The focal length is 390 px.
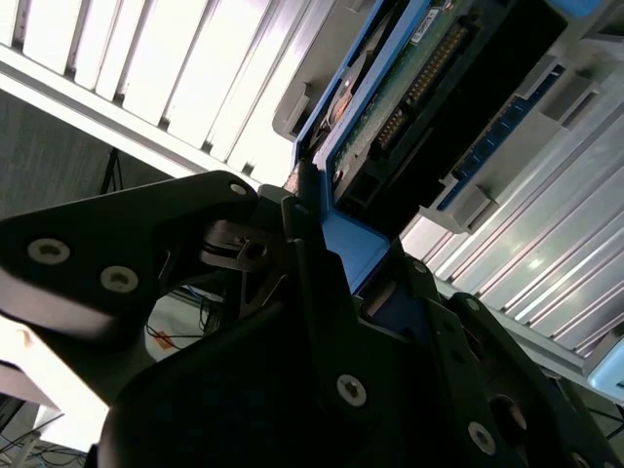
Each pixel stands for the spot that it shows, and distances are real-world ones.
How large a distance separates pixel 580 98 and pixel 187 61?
0.296 m

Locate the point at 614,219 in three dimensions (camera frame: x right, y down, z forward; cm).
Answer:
(28.9, -1.2, 36.3)

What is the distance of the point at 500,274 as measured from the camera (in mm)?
399

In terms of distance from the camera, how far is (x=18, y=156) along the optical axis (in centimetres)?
115.1

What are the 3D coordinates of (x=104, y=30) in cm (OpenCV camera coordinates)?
(-15.4, -15.0, 28.5)

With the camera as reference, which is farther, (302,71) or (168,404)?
(302,71)

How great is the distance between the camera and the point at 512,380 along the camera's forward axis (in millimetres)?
97

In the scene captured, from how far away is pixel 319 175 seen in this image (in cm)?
15.2

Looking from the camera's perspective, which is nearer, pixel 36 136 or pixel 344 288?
pixel 344 288

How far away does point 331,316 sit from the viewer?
7.9 centimetres

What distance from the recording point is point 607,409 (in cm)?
163.9

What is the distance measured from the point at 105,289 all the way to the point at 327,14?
274 mm

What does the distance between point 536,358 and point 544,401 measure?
0.440m

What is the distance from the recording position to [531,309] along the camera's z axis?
1.380ft

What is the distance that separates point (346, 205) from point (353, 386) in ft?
0.231

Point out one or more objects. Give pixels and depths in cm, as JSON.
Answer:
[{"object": "disk", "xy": [409, 88], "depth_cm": 11.1}]

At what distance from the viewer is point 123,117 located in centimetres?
32.0

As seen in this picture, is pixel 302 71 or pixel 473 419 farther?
pixel 302 71
